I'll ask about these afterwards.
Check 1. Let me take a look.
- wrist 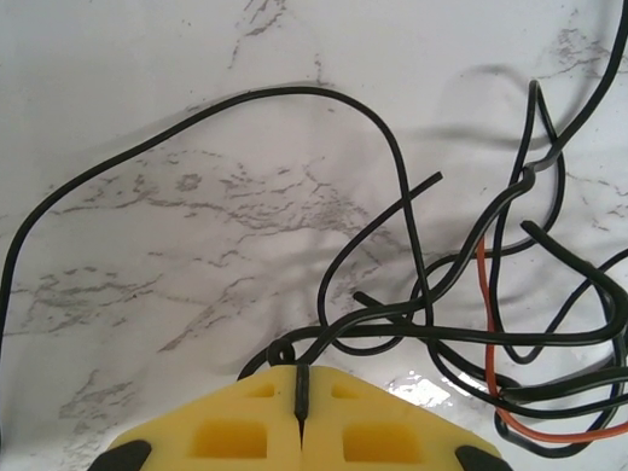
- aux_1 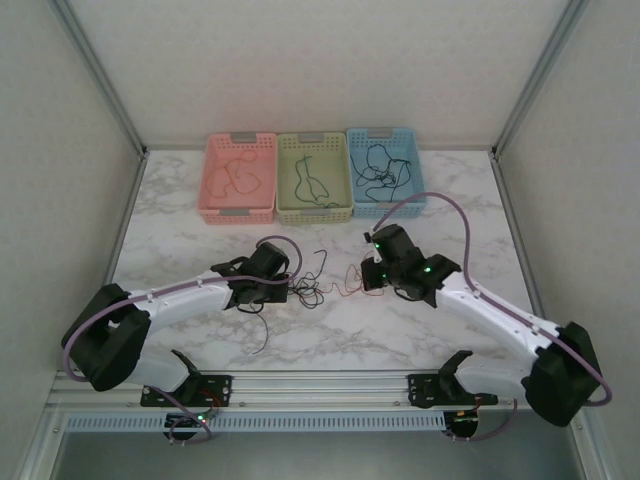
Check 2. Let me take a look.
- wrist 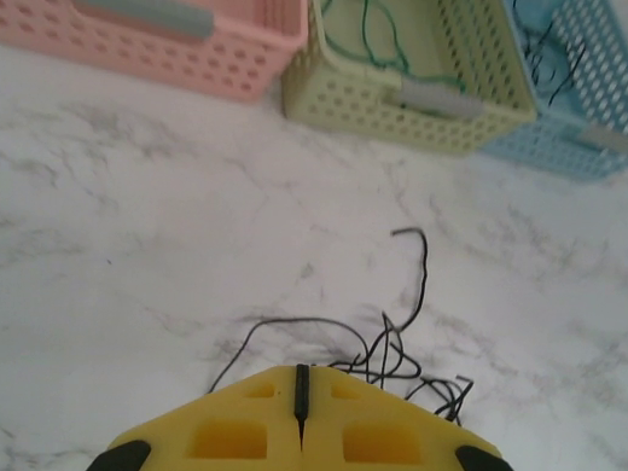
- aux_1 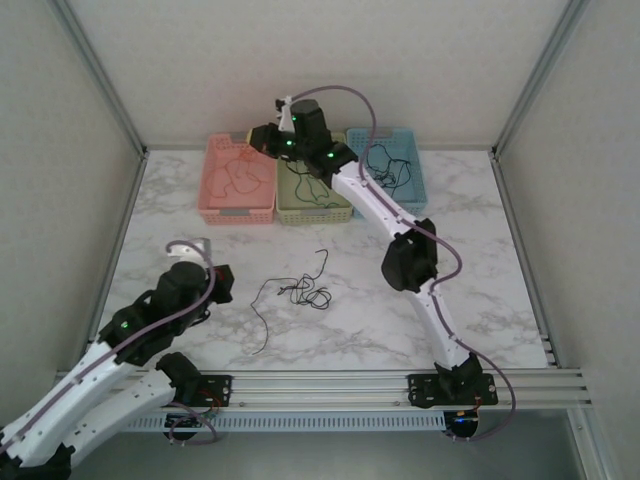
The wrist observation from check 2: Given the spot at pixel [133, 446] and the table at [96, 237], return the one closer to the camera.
I'd say the spot at pixel [133, 446].

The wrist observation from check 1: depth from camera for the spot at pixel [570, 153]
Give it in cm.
Around 13.6 cm.

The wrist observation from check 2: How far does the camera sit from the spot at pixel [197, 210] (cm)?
Maybe 32.6 cm.

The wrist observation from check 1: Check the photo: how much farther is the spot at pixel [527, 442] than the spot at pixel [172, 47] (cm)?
About 3.0 cm further away.

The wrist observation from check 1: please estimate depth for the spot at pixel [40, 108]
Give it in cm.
Its depth is about 10.2 cm.

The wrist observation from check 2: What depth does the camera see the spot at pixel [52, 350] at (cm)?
Roughly 25.3 cm from the viewpoint.

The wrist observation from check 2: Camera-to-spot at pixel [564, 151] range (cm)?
Approximately 48.6 cm.

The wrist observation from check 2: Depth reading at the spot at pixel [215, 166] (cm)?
Close to 34.6 cm.

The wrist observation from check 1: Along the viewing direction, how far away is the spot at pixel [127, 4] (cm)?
Approximately 10.5 cm.

